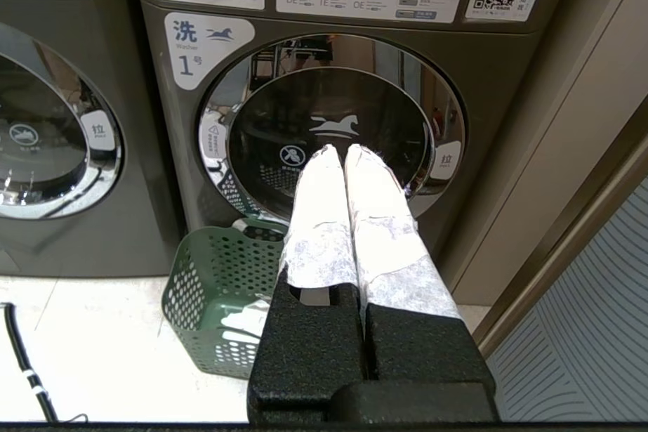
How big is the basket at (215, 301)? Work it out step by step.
Physical size ≈ 36.4 cm
Opposite edges: (197, 367), (237, 222)
Size in the image = sqrt((237 - 197)^2 + (367 - 222)^2) = 150 px
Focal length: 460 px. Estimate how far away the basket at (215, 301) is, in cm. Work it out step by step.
Distance = focal length * physical size / size in the image = 460 * 36.4 / 150 = 111.6 cm
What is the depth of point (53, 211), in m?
1.083
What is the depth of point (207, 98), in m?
0.839
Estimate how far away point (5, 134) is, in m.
0.932
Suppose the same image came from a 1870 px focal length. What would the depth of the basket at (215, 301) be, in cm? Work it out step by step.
Distance = focal length * physical size / size in the image = 1870 * 36.4 / 150 = 453.8 cm
